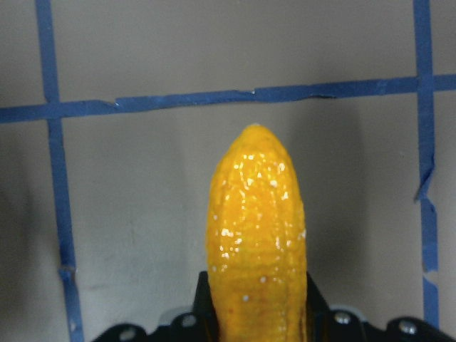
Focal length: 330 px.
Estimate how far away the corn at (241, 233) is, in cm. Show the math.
Actual size: about 4.3 cm
Opposite edges: (206, 234), (305, 233)
Apparent size = sqrt((305 - 206)^2 + (234 - 233)^2) = 99 px
Depth = focal length * actual size / apparent size = 330 * 4.3 / 99 = 14.3 cm
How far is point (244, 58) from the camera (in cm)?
20.5
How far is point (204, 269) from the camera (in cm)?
21.5
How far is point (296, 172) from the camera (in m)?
0.209
